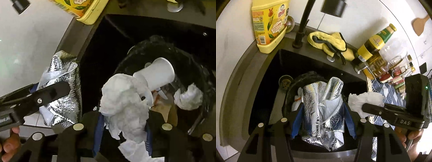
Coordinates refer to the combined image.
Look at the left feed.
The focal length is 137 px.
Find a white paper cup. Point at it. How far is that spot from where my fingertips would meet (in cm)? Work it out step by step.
Where the fingertips would meet: pixel (122, 105), depth ≈ 12.9 cm
White paper cup: pixel (157, 74), depth ≈ 31.2 cm
Forward = object depth − fingertip depth = 31.2 − 12.9 = 18.3 cm
Right of the fingertips ≈ 8.3 cm
Down from the fingertips ≈ -2.2 cm
Distance = √(forward² + right² + down²) = √(18.3² + 8.3² + (-2.2)²) = 20.2 cm
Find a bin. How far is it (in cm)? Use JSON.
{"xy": [208, 76], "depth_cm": 22.5}
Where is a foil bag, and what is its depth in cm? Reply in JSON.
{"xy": [65, 105], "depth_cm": 15.1}
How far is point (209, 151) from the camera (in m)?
0.052
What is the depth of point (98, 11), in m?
0.369
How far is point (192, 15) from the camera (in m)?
0.218
